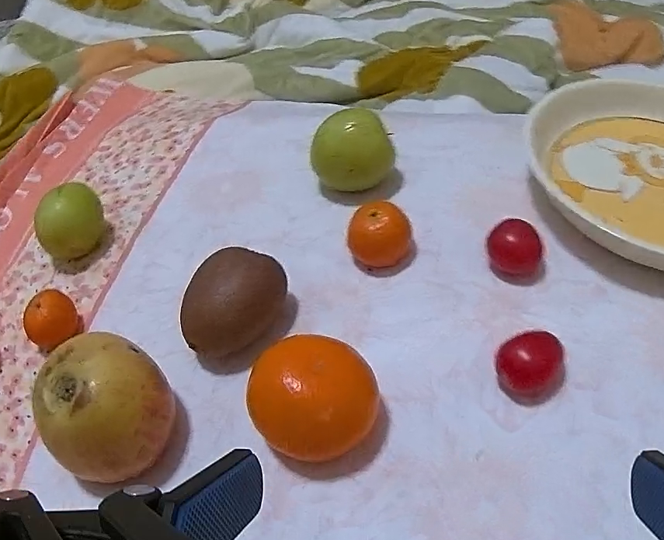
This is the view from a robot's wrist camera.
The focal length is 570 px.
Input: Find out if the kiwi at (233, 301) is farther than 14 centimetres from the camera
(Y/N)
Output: Y
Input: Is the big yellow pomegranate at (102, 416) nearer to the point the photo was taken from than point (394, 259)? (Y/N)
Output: Y
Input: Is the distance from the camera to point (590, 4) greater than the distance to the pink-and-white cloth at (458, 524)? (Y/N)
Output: Y
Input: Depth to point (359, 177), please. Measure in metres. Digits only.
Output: 0.362
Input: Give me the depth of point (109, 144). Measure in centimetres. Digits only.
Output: 48.6
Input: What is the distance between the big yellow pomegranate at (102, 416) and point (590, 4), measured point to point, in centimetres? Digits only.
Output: 111.0
